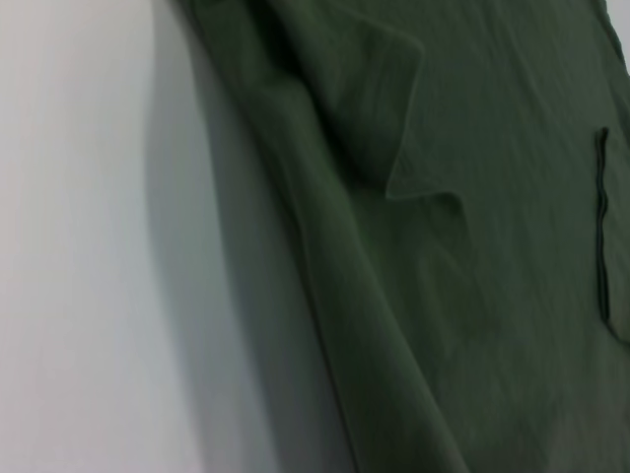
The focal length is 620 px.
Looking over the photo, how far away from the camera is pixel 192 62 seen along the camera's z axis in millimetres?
220

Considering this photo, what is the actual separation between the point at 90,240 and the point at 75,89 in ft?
0.15

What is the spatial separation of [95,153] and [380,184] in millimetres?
121

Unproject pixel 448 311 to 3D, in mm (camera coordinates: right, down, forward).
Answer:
(59, 33, 275)

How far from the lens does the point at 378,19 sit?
313mm

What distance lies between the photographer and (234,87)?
21.9 centimetres

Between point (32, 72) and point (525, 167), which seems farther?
point (525, 167)

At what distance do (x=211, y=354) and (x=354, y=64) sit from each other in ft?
0.40

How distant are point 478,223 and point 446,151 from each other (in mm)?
40

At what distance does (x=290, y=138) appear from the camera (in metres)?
0.22

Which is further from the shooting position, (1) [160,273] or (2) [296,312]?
(2) [296,312]

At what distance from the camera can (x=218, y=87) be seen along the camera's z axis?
223 millimetres

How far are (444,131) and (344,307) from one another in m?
0.15

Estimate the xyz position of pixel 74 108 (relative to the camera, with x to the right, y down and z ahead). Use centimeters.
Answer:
(-7.0, -3.8, 18.2)

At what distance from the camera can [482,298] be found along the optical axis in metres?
0.30

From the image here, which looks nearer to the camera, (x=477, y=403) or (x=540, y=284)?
(x=477, y=403)

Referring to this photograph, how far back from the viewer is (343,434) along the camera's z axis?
218 millimetres

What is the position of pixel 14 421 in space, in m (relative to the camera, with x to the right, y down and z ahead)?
(-0.071, 0.044, 0.146)

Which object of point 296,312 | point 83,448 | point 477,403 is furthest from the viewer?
point 477,403

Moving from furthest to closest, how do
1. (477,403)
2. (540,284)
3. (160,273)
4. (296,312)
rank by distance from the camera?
(540,284) > (477,403) > (296,312) > (160,273)

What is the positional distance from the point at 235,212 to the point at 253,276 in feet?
0.08

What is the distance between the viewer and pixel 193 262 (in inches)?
7.67

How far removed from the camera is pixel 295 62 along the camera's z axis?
23.7 centimetres
